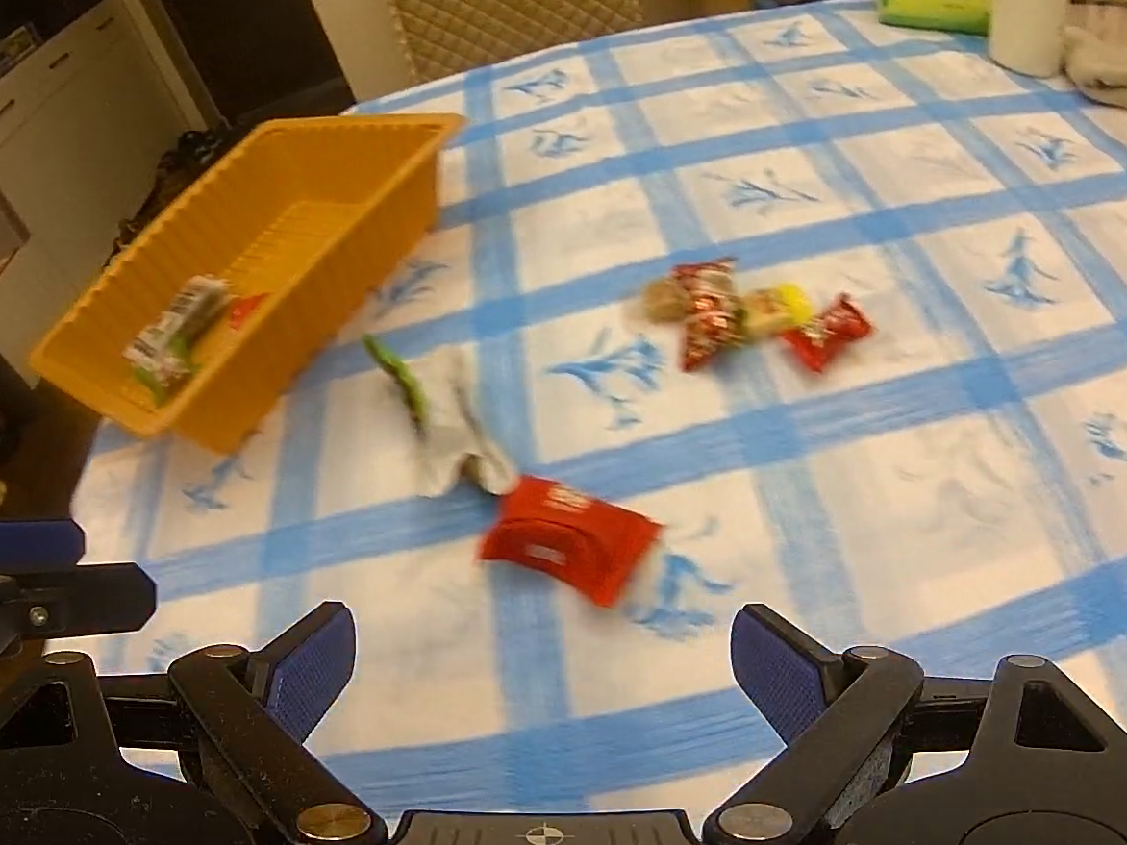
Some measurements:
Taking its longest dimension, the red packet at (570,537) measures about 61 mm.
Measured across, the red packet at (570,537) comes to 36 mm.
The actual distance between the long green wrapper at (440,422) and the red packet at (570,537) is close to 88 mm.
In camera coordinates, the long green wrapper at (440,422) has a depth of 319 mm.
